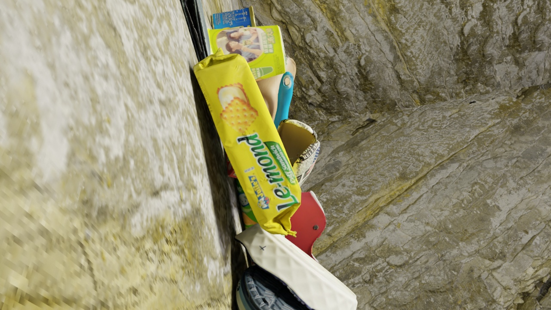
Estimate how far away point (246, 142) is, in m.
0.493
